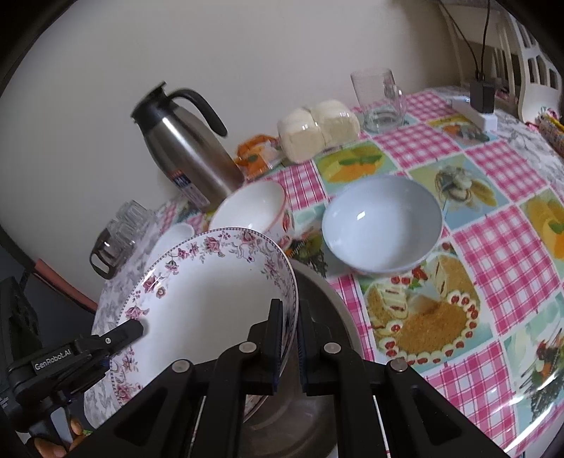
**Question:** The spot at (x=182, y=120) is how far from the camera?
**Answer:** Roughly 304 mm.

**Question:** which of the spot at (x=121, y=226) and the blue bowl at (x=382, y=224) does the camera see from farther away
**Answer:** That's the spot at (x=121, y=226).

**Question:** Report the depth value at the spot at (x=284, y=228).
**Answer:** Looks like 241 mm.

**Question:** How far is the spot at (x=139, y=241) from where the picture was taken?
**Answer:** It's about 515 mm away.

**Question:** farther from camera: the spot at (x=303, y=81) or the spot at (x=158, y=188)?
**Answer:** The spot at (x=158, y=188) is more distant.

